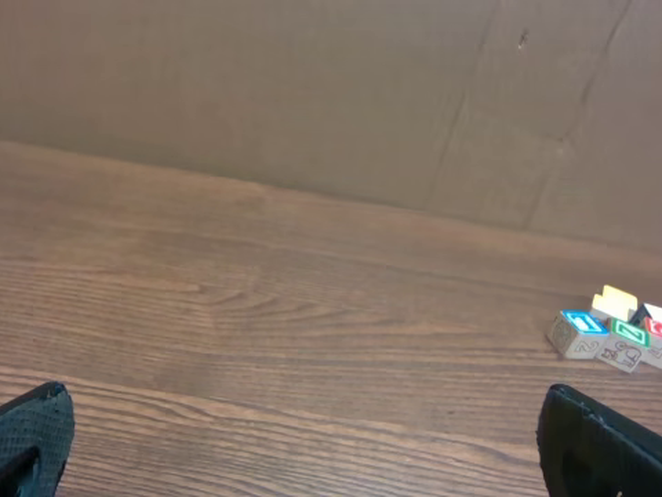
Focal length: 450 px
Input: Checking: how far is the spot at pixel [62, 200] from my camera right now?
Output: approximately 18.5 inches
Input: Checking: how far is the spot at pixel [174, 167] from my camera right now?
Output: approximately 24.2 inches
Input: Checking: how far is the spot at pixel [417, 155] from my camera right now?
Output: approximately 23.6 inches
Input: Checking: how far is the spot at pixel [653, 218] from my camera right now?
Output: approximately 25.4 inches
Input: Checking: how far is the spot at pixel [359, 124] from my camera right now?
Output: approximately 22.9 inches
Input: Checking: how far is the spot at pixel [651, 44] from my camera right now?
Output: approximately 21.1 inches
